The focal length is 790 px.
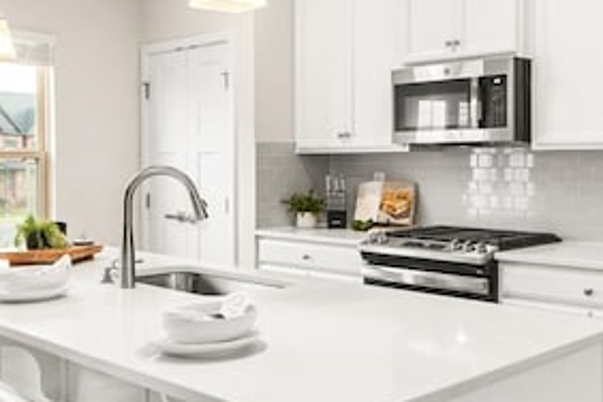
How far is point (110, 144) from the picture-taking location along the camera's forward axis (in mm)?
5433

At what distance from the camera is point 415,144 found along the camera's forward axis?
162 inches

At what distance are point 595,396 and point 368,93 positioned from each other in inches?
112

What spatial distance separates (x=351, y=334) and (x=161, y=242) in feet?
12.9

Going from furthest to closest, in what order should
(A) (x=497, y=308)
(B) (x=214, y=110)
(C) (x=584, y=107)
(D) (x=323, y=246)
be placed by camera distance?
(B) (x=214, y=110) > (D) (x=323, y=246) > (C) (x=584, y=107) > (A) (x=497, y=308)

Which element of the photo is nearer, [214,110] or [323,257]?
[323,257]

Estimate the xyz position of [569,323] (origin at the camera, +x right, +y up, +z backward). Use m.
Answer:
(0.64, -0.29, -1.84)

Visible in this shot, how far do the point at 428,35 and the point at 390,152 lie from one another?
2.83ft

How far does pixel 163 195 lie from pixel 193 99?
2.38 feet

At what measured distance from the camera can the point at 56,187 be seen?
516cm

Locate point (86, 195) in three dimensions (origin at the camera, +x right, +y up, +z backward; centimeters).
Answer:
(-139, 4, -531)

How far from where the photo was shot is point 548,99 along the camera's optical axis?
11.8 ft

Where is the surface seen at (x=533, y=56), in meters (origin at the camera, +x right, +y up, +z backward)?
(1.10, 0.68, -3.64)

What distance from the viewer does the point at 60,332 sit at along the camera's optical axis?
1.86m

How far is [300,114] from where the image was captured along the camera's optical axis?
4859 mm

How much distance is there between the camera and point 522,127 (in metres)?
3.64

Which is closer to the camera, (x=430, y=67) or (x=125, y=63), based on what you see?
(x=430, y=67)

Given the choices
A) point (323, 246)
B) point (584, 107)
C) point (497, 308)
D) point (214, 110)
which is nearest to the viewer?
point (497, 308)

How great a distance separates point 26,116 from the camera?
5.12 m

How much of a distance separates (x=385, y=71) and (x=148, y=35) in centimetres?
196

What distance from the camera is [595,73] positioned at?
3.39m

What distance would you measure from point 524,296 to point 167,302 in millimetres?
1701
